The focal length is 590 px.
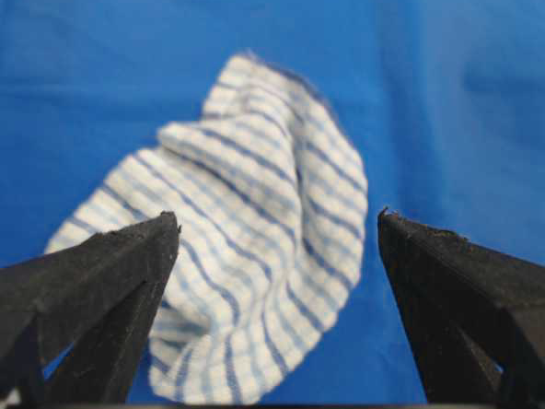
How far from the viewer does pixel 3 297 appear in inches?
3.82

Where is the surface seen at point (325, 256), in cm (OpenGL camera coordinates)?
(3.2, -3.2, -35.7)

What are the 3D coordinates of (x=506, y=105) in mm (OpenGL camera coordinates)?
(168, 71, -419)

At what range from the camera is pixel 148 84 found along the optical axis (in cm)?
42.1

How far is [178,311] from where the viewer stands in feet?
1.08

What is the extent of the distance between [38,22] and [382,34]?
0.866 feet

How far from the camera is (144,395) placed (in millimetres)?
342

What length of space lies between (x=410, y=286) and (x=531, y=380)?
0.178 feet

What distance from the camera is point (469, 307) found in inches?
3.97

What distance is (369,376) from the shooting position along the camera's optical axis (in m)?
0.35

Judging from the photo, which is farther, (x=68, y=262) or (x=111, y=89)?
(x=111, y=89)

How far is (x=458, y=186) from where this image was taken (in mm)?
388

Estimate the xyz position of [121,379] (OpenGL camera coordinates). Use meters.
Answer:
(-0.033, -0.038, -0.128)

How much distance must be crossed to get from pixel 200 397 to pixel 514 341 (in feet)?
0.84

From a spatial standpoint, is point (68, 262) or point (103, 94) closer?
point (68, 262)

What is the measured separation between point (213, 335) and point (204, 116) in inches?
6.24

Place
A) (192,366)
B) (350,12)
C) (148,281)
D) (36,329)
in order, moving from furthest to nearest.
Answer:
(350,12) → (192,366) → (148,281) → (36,329)

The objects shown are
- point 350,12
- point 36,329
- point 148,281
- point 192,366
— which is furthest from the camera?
point 350,12

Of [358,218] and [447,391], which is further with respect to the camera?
[358,218]

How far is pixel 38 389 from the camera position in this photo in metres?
0.09

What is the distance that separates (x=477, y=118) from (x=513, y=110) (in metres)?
0.03

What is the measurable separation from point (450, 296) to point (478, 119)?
0.33m

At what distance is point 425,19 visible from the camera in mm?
453
